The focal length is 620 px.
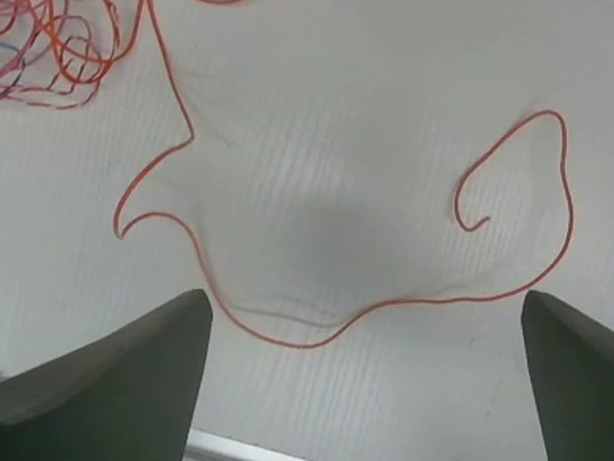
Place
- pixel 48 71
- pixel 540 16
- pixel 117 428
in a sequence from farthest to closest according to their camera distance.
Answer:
pixel 48 71, pixel 540 16, pixel 117 428

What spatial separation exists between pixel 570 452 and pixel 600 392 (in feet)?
0.07

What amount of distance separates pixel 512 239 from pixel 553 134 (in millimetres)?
58

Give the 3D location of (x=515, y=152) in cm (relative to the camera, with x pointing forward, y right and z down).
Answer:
(30.8, 10.8, -4.1)

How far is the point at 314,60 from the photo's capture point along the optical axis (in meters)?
0.32

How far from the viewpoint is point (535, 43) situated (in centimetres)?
30.4

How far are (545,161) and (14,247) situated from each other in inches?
11.08

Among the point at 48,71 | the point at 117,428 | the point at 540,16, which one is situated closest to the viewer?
the point at 117,428

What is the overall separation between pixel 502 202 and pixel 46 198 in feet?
0.78

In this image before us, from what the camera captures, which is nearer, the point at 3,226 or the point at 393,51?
the point at 393,51

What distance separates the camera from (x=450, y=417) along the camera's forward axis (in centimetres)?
32.2

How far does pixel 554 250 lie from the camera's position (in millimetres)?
309

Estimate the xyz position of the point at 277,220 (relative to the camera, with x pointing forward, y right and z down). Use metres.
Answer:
(0.323, -0.014, -0.005)

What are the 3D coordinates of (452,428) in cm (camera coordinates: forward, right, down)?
(32.3, 7.9, 10.7)

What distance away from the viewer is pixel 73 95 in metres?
0.33

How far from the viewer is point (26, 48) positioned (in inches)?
12.94

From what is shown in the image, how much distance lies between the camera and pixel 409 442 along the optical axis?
0.33m

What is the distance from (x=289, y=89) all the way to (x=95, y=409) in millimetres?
246

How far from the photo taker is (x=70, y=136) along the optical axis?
13.01 inches

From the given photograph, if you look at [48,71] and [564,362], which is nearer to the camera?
[564,362]

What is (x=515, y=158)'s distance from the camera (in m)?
0.31

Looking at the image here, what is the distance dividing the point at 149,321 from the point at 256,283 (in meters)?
0.20
